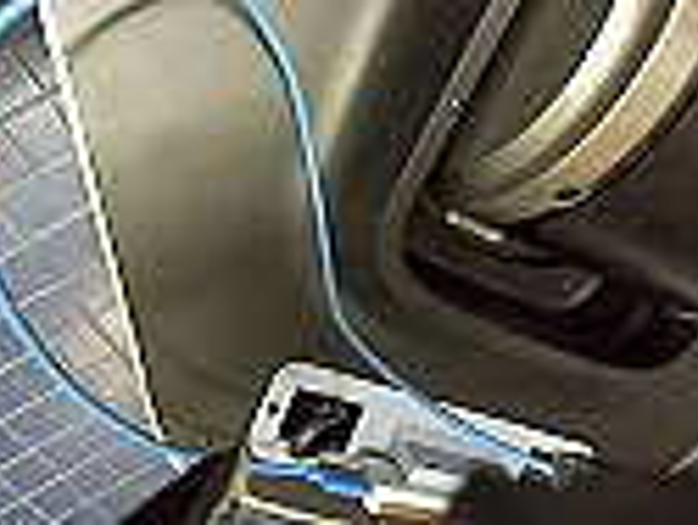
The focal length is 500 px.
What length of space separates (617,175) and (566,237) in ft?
0.12

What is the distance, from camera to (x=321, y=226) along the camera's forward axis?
228mm

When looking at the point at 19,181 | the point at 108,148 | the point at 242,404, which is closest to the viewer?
the point at 108,148

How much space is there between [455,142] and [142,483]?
0.65 metres

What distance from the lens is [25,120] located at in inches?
18.92

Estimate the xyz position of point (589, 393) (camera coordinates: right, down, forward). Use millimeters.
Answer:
(146, 80, 314)

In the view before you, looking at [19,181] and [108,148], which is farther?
[19,181]

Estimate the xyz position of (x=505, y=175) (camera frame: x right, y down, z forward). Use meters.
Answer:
(0.057, -0.032, 0.190)

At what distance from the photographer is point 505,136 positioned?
188 mm

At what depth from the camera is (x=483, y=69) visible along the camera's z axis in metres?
0.20

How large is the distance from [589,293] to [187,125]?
0.27 meters

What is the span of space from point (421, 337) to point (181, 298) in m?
0.12

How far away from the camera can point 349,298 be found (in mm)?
246

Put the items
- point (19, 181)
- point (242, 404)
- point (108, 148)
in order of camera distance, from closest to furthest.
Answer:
1. point (108, 148)
2. point (242, 404)
3. point (19, 181)

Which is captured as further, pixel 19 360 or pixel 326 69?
pixel 19 360

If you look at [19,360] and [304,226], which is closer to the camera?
[304,226]

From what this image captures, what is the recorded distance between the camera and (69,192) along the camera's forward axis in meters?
0.51

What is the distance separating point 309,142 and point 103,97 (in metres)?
0.09

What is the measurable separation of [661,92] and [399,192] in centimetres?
9.2

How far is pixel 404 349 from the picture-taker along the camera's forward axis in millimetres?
264

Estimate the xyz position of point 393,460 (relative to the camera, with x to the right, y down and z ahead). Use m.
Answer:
(0.023, 0.103, 0.258)

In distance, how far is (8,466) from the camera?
0.59 metres

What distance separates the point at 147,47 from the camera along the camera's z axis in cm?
19.4
